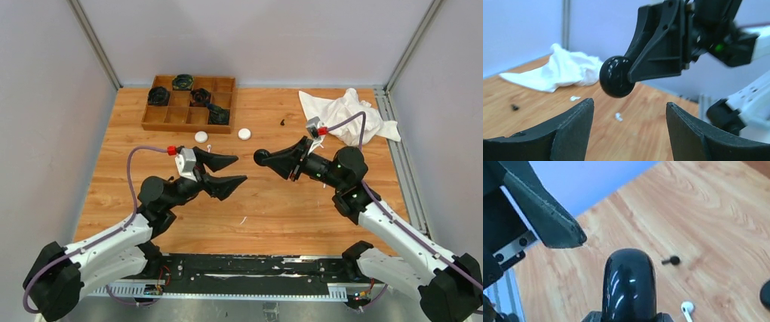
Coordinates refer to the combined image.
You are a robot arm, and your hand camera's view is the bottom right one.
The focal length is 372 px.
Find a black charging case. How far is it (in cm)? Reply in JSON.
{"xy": [629, 303], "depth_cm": 13.1}
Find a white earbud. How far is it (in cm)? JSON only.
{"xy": [687, 312], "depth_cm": 48.6}
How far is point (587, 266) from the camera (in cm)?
65.6
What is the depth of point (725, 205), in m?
0.610
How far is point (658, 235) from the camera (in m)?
0.632
